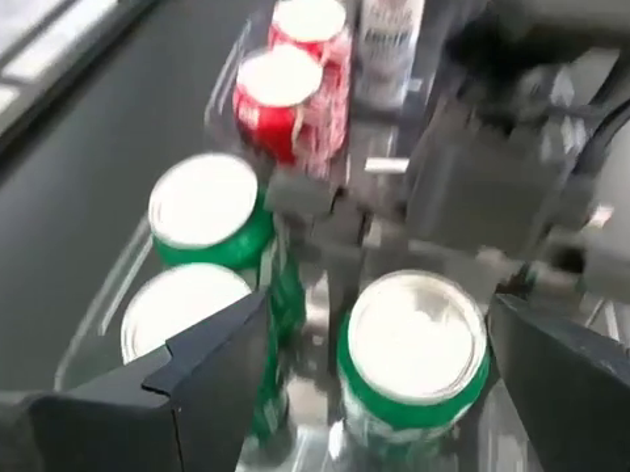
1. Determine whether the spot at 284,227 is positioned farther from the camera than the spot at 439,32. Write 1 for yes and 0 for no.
0
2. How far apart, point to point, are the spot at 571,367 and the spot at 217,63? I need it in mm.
518mm
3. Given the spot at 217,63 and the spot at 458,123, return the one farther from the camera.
the spot at 217,63
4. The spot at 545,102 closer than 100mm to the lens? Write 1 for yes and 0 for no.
0
